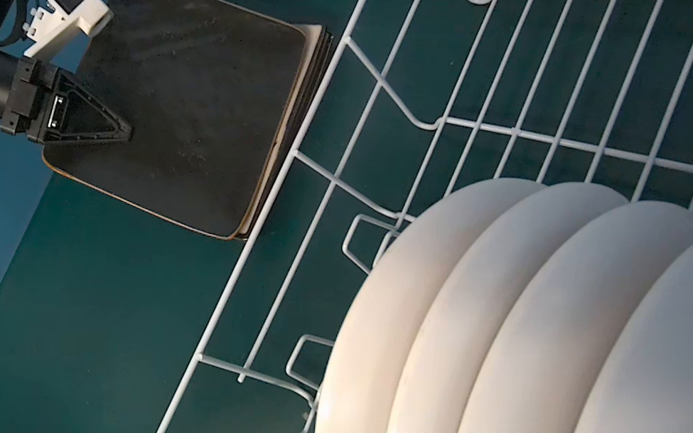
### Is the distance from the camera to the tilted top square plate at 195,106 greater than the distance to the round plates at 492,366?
Yes.

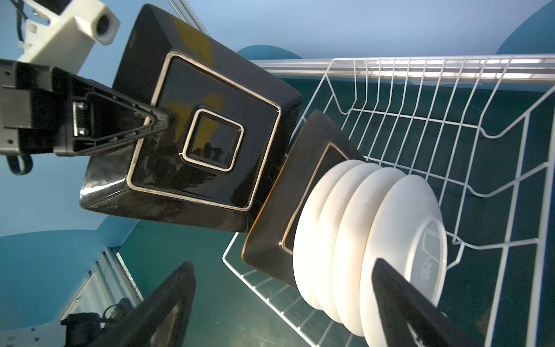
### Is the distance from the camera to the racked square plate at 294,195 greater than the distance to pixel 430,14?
No.

